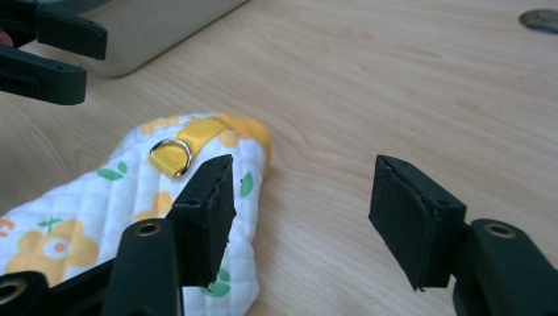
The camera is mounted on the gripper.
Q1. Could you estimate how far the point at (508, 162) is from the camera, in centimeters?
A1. Close to 19.1 cm.

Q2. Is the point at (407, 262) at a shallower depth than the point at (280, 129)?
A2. Yes.

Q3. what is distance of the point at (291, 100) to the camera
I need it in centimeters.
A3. 25.7 cm or so.

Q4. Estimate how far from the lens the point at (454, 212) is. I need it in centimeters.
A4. 6.8 cm.

